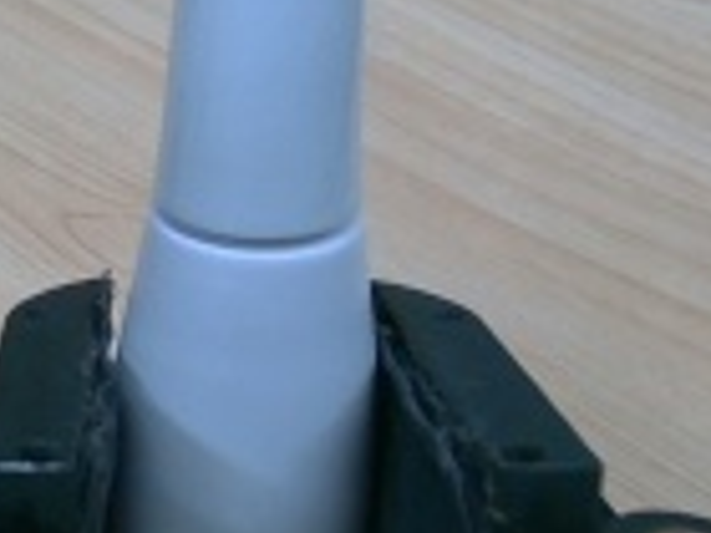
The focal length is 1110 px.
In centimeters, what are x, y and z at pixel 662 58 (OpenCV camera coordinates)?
(7.8, -5.4, 31.1)

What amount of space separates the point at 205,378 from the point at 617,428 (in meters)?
0.173

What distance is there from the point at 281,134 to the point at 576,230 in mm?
200

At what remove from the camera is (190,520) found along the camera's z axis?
88 mm

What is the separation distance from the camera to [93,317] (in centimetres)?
9.7

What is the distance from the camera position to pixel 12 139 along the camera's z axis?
0.872 feet

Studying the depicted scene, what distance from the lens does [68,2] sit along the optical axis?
0.973ft

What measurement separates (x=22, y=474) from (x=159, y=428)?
0.017m

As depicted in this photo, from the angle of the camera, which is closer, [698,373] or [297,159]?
[297,159]

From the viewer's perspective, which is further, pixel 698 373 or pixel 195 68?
pixel 698 373

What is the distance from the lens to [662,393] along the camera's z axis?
0.819ft

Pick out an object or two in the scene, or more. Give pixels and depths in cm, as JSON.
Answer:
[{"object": "white electric toothbrush", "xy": [251, 129], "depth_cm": 7.9}]

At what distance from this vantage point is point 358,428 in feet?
0.299

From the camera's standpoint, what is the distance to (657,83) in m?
0.306

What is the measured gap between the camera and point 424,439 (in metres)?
0.084

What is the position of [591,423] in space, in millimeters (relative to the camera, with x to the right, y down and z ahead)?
(48, 33, 242)

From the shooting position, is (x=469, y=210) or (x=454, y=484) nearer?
(x=454, y=484)
